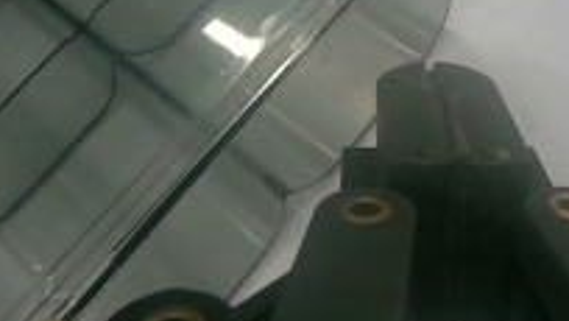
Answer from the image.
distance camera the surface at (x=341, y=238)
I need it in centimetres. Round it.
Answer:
7 centimetres
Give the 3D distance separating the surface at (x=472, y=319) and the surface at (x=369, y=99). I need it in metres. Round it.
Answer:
0.08 metres
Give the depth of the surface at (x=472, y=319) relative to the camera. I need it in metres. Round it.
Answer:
0.08 metres
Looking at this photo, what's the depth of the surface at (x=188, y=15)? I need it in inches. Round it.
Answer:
7 inches
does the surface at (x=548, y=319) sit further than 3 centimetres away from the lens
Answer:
yes
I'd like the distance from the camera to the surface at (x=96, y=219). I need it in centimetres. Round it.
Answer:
15 centimetres
